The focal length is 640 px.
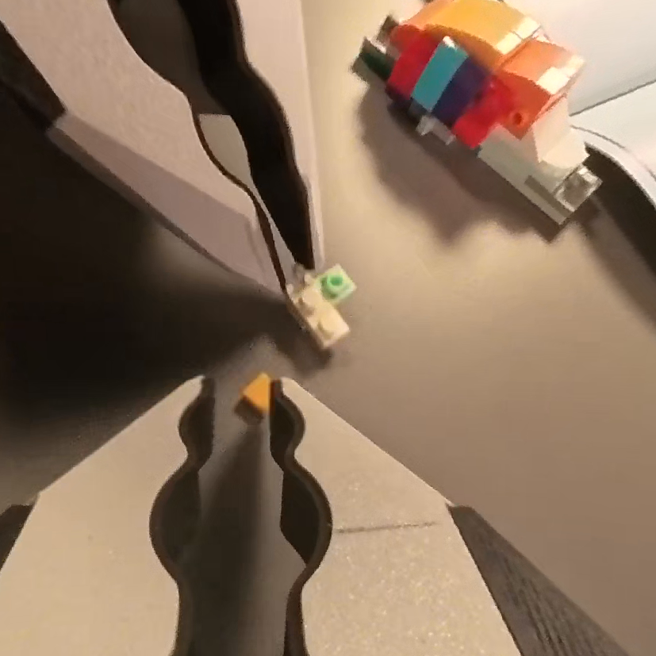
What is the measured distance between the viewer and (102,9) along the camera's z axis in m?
0.13

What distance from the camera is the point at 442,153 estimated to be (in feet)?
0.68

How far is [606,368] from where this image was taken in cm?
18.8

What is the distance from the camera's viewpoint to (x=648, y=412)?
0.18 meters

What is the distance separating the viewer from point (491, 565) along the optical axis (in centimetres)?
8.4

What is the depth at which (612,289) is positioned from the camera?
20.0cm
